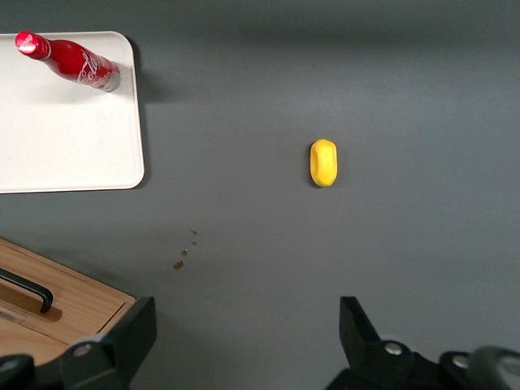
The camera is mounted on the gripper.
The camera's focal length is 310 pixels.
the bottle span across (centimetres): 4.9
the bottle distance to camera (centimetres): 40.6
the tray distance to camera (centimetres): 55.4
3D distance between the tray at x=64, y=147 and the bottle at x=71, y=59 (centimetres): 20.3
